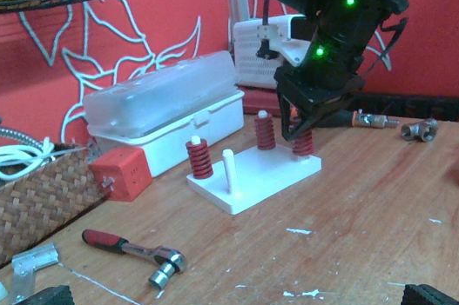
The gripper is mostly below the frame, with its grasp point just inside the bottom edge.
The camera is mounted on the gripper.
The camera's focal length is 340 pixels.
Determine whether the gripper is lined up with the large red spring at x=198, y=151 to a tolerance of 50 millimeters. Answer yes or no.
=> No
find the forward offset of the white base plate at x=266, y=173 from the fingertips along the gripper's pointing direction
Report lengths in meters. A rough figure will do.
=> 0.36 meters
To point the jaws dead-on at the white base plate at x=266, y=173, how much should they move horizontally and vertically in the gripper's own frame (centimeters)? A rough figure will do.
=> Right 4 centimeters, then down 12 centimeters
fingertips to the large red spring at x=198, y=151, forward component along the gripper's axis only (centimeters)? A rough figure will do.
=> 36 centimeters
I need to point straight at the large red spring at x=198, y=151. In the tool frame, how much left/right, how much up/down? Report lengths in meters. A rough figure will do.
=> Left 0.05 meters, then down 0.09 meters
